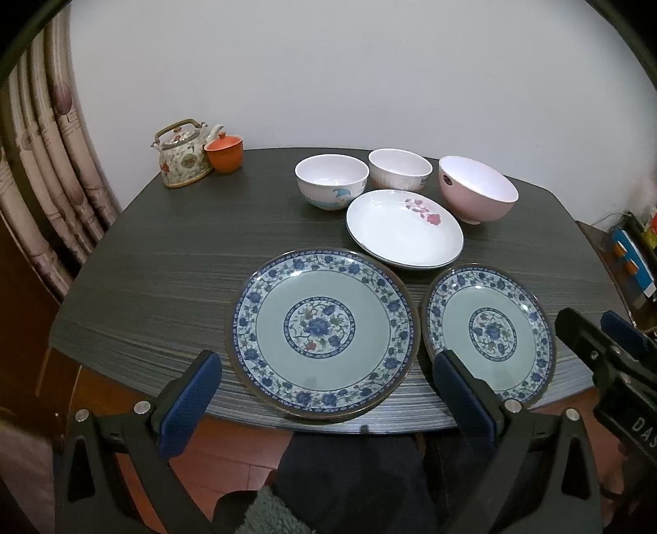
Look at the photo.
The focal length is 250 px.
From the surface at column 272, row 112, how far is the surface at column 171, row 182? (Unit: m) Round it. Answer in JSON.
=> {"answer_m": 0.28}
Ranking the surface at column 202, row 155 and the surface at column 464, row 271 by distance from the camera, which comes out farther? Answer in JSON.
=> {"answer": "surface at column 202, row 155"}
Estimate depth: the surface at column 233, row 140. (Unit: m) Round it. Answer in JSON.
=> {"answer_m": 0.45}
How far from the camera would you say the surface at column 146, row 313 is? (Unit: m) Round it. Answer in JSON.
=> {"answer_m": 0.26}
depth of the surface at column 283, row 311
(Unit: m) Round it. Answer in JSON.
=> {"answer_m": 0.27}
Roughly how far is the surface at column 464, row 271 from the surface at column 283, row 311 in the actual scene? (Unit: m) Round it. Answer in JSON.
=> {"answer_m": 0.23}
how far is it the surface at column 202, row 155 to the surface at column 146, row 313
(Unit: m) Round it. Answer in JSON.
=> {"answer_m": 0.37}
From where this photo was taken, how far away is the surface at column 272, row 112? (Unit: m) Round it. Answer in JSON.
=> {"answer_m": 0.50}
